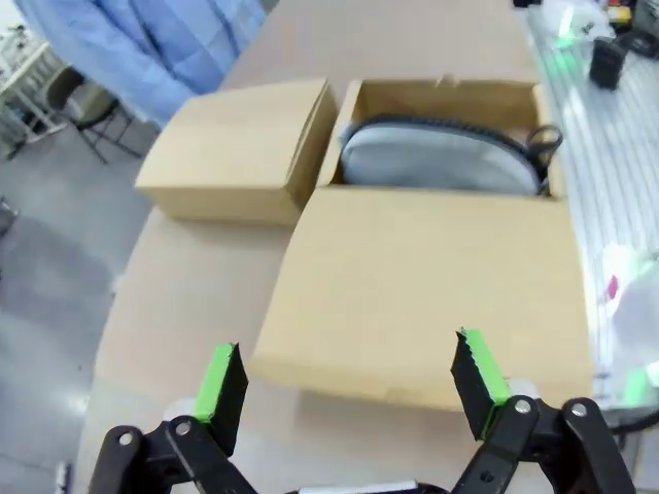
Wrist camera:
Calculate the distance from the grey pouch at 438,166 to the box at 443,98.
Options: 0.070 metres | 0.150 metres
0.150 metres
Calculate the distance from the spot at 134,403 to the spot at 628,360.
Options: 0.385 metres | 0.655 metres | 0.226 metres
0.655 metres
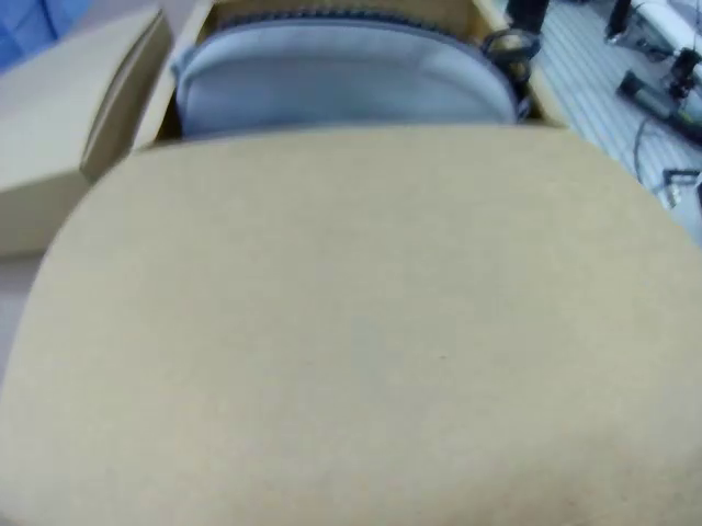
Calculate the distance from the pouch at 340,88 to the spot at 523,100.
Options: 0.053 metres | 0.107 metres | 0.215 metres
0.107 metres
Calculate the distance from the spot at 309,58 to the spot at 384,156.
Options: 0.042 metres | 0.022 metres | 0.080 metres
0.080 metres
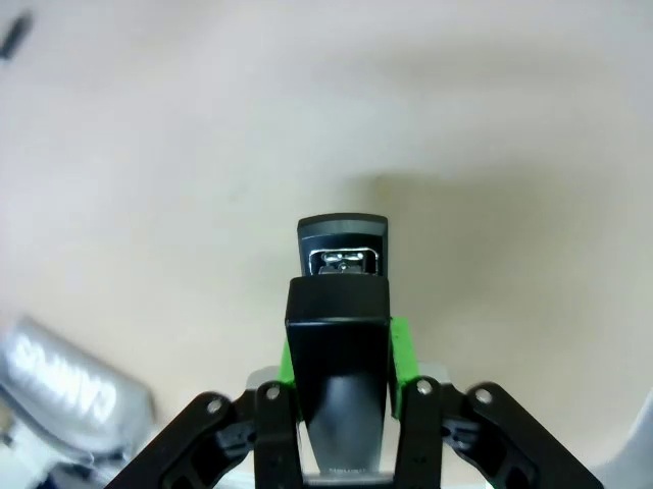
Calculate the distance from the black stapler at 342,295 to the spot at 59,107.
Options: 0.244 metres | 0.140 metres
0.244 metres
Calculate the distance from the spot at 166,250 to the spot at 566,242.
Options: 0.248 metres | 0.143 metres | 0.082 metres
0.248 metres
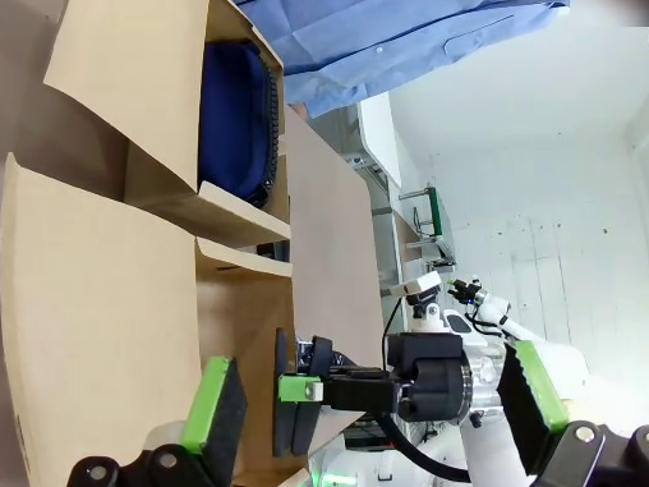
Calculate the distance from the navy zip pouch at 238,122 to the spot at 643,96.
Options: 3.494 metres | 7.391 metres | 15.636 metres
3.494 metres
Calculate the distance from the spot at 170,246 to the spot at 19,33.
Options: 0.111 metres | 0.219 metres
0.219 metres
